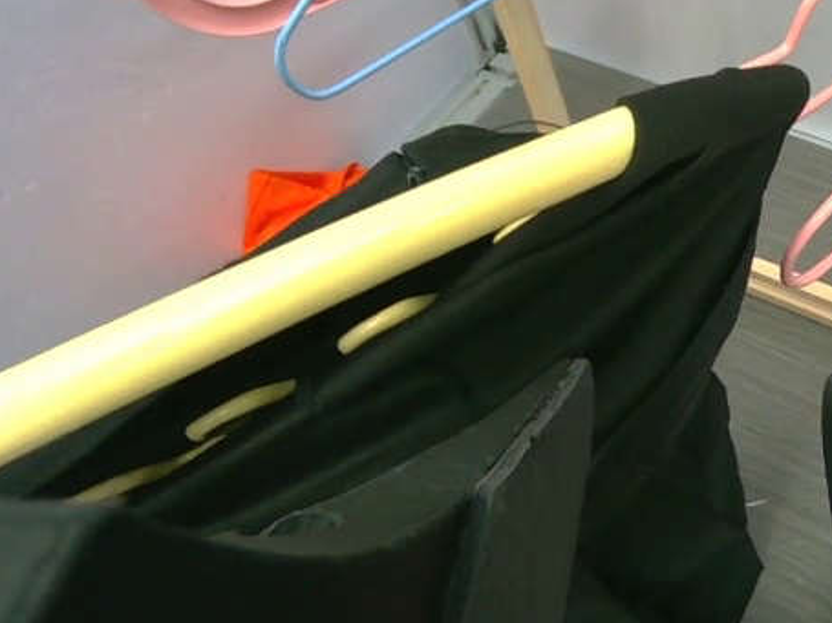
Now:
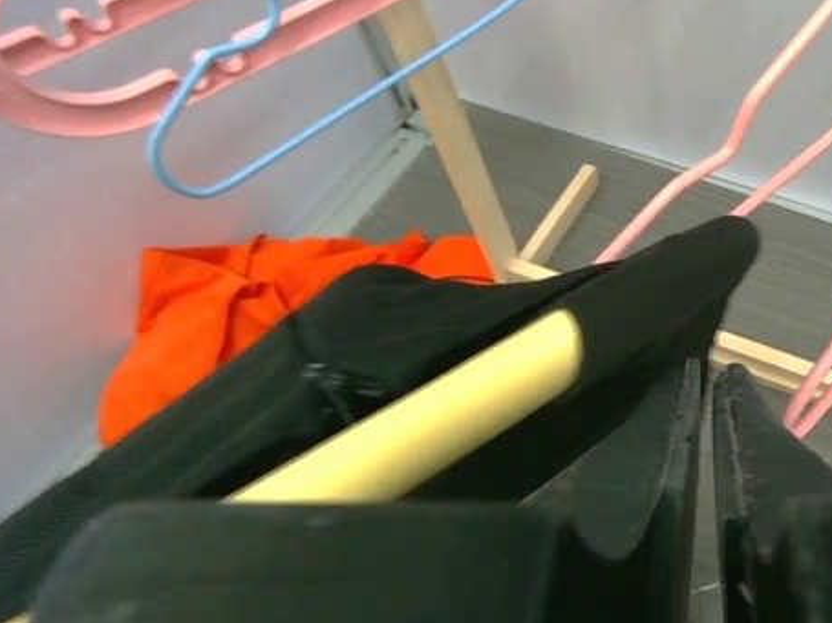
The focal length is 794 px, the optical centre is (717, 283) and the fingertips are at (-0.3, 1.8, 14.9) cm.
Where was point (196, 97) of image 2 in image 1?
[317, 6]
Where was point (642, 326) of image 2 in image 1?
[692, 130]
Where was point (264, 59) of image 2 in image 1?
out of view
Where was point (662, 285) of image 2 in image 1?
[713, 104]
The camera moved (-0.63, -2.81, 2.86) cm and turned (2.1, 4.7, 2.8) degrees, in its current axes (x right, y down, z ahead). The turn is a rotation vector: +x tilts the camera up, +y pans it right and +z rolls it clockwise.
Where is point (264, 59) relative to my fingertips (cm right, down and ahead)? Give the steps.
Match in image 1: out of view, so can't triangulate
Estimated depth ≈ 31.0 cm
Right of the camera ≈ -17.9 cm
Down from the camera ≈ -8.9 cm
From the fingertips = (right, down, depth) - fingertips = (-17.9, -8.9, 31.0) - (-0.3, 1.8, 14.9) = (-17.6, -10.7, 16.1) cm
Between the fingers? no
